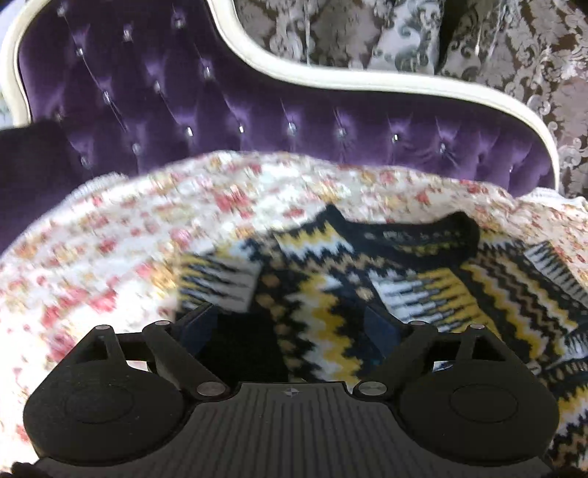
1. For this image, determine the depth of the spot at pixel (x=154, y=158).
0.44 meters
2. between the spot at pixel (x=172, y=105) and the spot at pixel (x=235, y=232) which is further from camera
the spot at pixel (x=172, y=105)
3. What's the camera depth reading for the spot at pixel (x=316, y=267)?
0.22 meters
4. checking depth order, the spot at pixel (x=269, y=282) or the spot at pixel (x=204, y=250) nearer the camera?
the spot at pixel (x=269, y=282)
